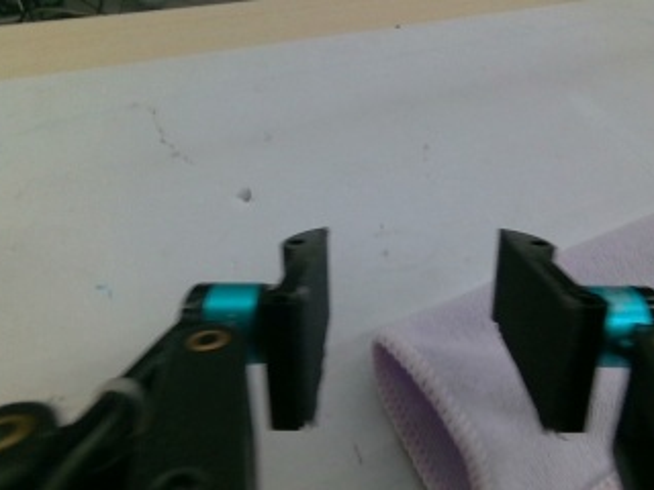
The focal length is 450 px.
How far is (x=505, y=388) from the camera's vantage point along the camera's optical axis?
132 mm

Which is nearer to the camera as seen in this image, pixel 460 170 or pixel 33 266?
pixel 33 266

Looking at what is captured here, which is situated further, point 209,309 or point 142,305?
point 142,305

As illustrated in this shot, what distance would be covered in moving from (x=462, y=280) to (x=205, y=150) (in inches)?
4.60

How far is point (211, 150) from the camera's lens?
189mm

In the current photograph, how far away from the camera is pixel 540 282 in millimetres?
82

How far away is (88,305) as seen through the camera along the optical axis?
14.9 cm

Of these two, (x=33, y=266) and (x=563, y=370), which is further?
(x=33, y=266)

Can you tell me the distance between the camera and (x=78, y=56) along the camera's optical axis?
218 mm

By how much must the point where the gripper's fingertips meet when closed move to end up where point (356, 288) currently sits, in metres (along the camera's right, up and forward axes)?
(-0.010, -0.008, 0.046)

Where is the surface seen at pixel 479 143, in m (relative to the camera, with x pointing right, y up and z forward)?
(0.073, 0.048, 0.205)

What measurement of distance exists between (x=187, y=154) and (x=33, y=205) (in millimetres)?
56

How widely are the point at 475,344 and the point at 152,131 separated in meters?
0.154

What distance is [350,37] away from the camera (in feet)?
0.794

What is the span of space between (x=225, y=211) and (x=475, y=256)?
9.8 centimetres

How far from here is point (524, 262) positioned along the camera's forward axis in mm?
88

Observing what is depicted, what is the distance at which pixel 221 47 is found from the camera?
22.8cm

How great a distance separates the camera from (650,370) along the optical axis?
0.059 meters

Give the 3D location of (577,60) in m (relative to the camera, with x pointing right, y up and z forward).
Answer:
(0.151, 0.112, 0.253)

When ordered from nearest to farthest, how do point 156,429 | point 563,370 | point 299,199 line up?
point 156,429, point 563,370, point 299,199

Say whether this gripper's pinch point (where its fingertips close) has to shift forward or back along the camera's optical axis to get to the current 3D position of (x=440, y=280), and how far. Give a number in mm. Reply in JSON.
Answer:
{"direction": "forward", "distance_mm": 51}

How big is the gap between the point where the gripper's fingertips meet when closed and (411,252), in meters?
0.058

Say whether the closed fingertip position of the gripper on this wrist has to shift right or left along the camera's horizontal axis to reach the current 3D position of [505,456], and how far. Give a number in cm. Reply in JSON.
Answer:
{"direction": "right", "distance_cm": 3.4}

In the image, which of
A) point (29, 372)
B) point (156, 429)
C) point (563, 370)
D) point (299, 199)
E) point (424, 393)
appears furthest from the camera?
point (299, 199)

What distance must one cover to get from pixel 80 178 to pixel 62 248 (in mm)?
31

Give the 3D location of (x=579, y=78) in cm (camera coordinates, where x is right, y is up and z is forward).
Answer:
(14.6, 9.7, 24.3)

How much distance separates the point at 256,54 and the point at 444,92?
9.7 centimetres
